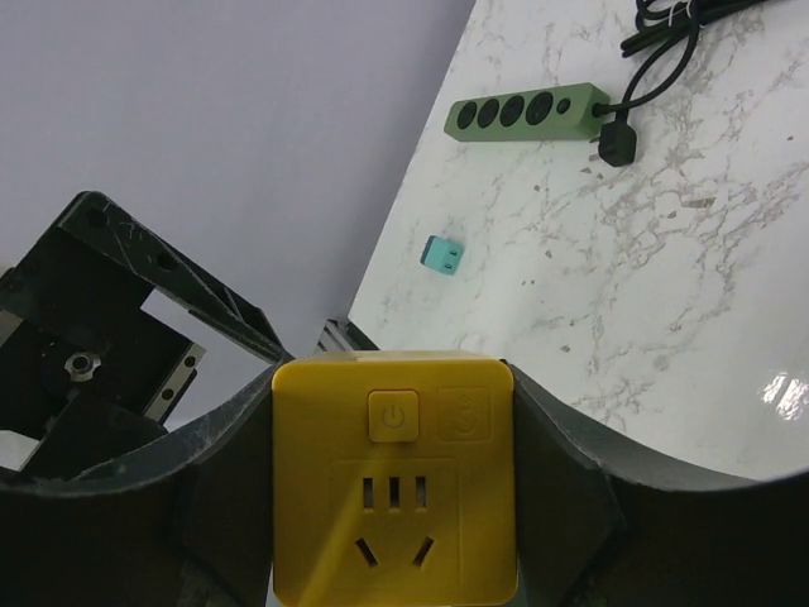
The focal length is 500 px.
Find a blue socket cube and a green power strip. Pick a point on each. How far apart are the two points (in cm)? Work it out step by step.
Blue socket cube: pixel (443, 253), depth: about 62.1 cm
Green power strip: pixel (551, 114), depth: about 51.0 cm
Gap across the image: about 16.9 cm
Depth gap = 62.1 - 51.0 = 11.1 cm
Total distance = sqrt(gap across the image^2 + depth gap^2) = sqrt(16.9^2 + 11.1^2) = 20.2 cm
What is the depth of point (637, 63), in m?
0.479
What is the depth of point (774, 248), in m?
0.349
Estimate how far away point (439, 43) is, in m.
0.797
